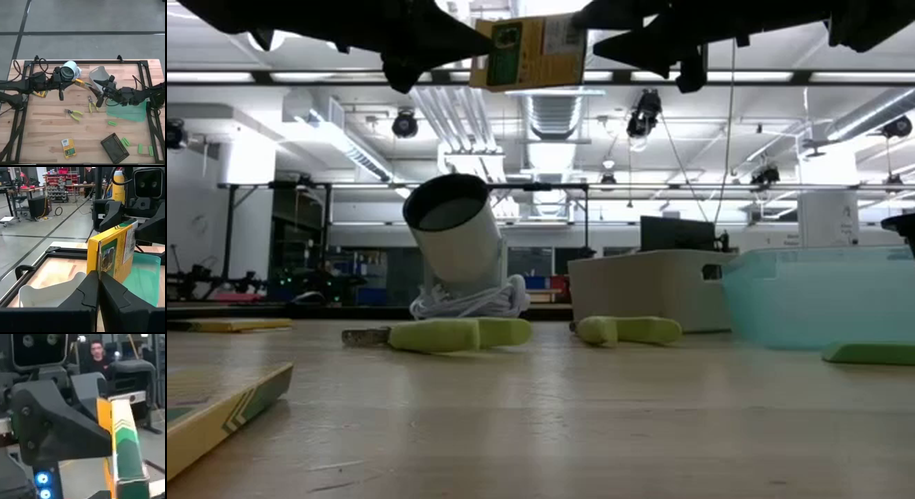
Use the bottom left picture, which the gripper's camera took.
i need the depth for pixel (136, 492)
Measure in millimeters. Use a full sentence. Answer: Pixel (136, 492) lies at roughly 89 millimeters from the camera.
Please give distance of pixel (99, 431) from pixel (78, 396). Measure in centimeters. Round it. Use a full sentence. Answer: The actual distance between pixel (99, 431) and pixel (78, 396) is close to 5 centimeters.
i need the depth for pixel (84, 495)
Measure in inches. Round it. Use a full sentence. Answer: Relative to the camera, pixel (84, 495) sits at a depth of 117 inches.
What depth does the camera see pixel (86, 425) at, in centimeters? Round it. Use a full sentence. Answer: Seen from the camera, pixel (86, 425) lies at a depth of 21 centimeters.
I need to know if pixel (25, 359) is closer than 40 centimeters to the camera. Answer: yes
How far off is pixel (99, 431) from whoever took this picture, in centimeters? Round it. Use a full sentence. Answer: From where the picture was taken, pixel (99, 431) is about 20 centimeters away.
